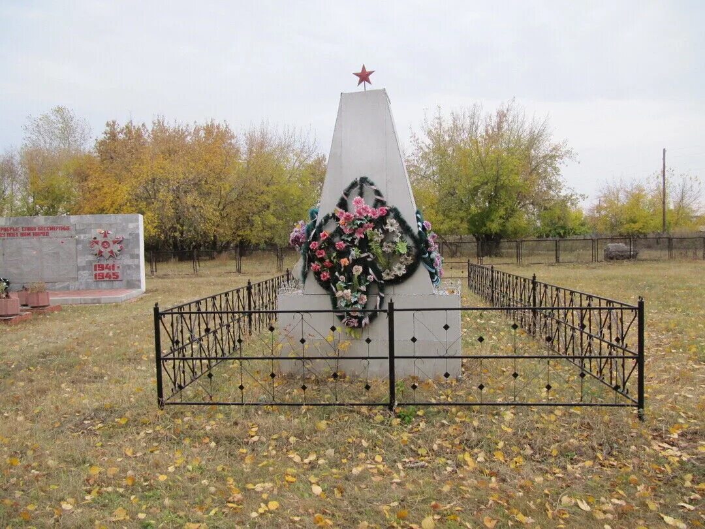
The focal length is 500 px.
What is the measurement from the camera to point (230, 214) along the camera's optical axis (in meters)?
31.4

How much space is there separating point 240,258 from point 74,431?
2136 cm

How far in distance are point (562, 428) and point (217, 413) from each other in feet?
10.4

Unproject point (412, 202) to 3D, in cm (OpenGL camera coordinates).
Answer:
(71, 73, -596)

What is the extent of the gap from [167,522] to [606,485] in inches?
113

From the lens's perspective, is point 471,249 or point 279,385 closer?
point 279,385

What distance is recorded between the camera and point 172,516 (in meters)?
3.15

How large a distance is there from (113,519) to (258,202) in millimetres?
29258

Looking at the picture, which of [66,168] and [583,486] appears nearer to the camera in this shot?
[583,486]

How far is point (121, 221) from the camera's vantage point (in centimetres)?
1588

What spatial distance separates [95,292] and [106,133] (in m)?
24.1

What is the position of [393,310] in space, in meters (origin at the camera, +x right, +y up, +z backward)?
(0.39, -0.43, -4.73)

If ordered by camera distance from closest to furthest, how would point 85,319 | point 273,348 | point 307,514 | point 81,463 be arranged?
point 307,514 < point 81,463 < point 273,348 < point 85,319

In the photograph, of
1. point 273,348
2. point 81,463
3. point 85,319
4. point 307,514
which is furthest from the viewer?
point 85,319

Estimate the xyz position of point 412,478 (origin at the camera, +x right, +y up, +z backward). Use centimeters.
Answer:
(43, -152, -356)

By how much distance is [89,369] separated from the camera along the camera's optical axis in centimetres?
671

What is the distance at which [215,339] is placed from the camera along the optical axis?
21.0 ft

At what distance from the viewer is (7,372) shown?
6.68 metres

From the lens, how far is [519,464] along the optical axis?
3.73 m

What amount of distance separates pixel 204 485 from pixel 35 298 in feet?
37.1

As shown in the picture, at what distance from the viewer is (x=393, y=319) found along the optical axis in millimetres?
4695

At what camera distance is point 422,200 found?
32.3m

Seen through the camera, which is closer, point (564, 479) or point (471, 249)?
point (564, 479)
